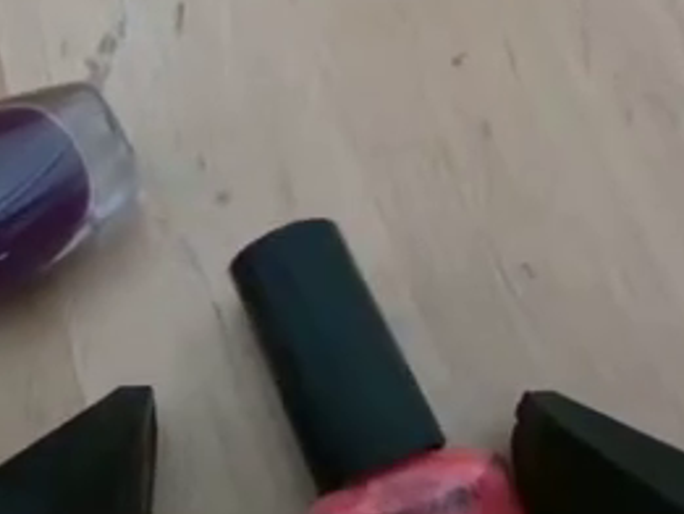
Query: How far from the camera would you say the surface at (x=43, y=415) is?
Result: 0.093 m
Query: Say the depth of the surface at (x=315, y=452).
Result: 0.090 m
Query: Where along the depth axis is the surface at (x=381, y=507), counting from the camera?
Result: 0.083 m
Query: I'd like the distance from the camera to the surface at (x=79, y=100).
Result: 0.100 m
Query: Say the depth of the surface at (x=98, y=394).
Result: 0.095 m
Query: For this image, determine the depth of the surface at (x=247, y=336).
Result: 0.100 m
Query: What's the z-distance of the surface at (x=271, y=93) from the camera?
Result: 0.111 m
